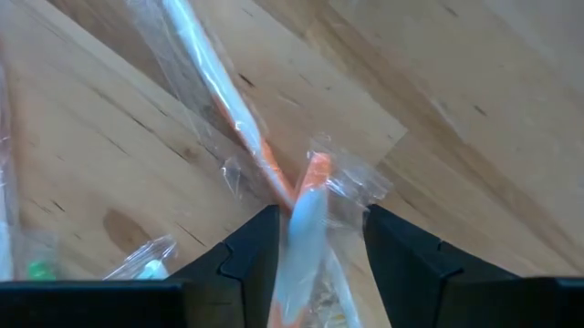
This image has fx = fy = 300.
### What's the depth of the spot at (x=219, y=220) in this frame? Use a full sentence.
The distance between the lens and the spot at (x=219, y=220) is 4.7 in.

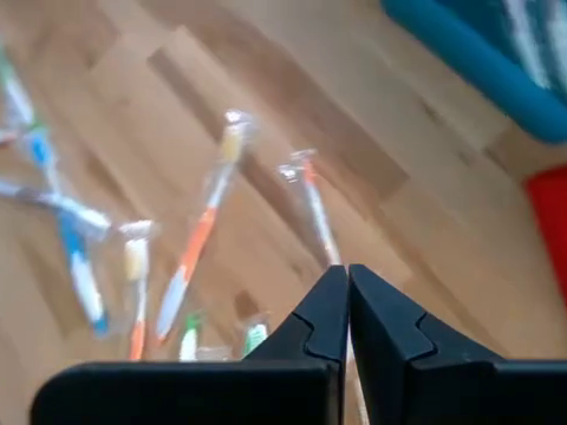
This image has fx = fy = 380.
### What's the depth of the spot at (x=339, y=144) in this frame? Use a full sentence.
The distance between the lens and the spot at (x=339, y=144) is 10.7 in.

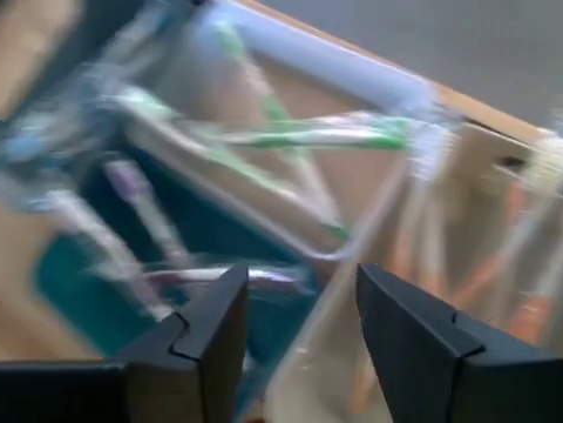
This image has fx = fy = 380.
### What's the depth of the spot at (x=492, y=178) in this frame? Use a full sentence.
The distance between the lens and the spot at (x=492, y=178) is 8.2 in.

